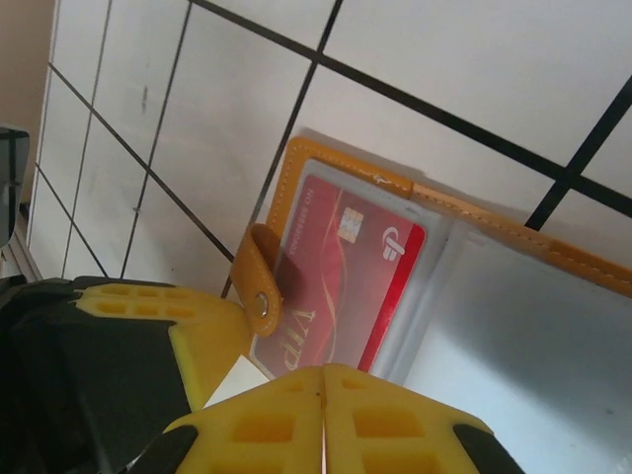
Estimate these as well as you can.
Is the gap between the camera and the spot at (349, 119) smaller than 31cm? Yes.
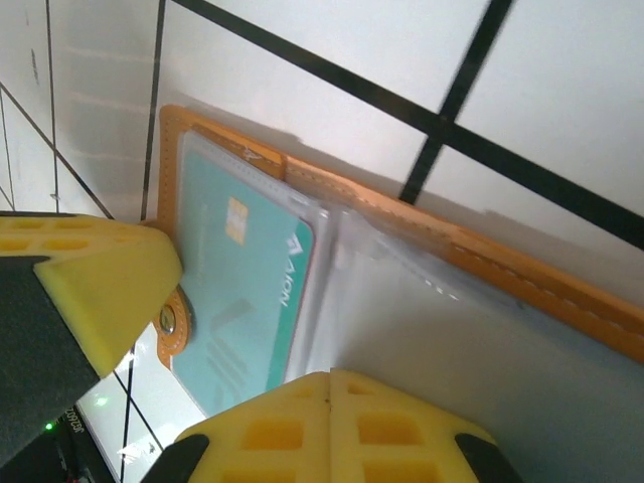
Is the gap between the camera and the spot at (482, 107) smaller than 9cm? Yes.
